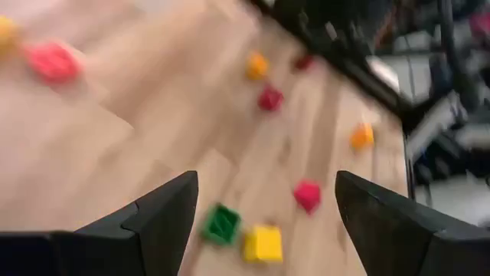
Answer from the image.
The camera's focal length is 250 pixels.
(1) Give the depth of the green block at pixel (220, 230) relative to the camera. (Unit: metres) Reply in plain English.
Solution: By my estimate, the green block at pixel (220, 230) is 0.246 m from the camera.
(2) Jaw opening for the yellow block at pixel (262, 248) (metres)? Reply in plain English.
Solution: For the yellow block at pixel (262, 248), the width is 0.038 m.
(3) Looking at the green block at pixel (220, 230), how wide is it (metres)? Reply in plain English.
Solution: The green block at pixel (220, 230) measures 0.033 m across.
